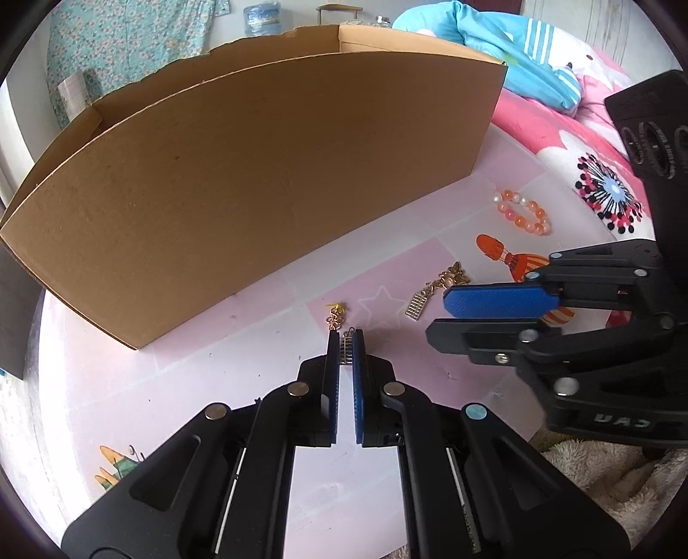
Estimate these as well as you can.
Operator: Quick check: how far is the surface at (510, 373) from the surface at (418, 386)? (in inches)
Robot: 2
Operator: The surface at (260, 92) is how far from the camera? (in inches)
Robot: 3
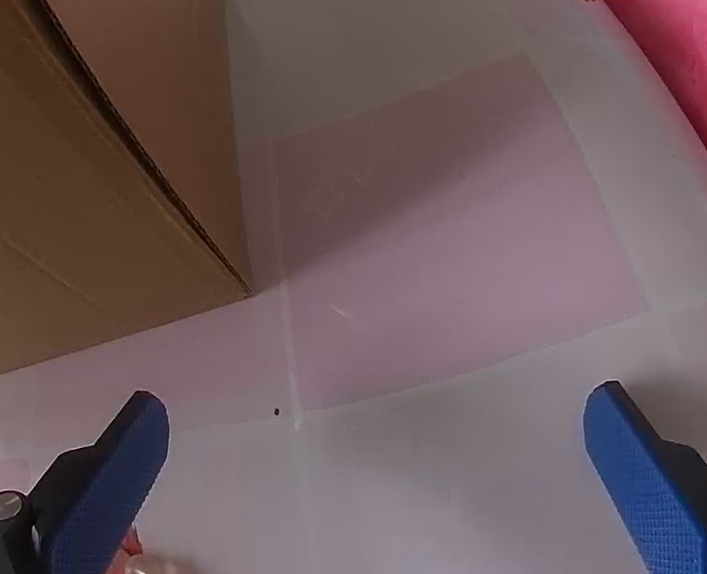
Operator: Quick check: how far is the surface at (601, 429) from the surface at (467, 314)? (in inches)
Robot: 2
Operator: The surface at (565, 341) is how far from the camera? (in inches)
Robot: 5
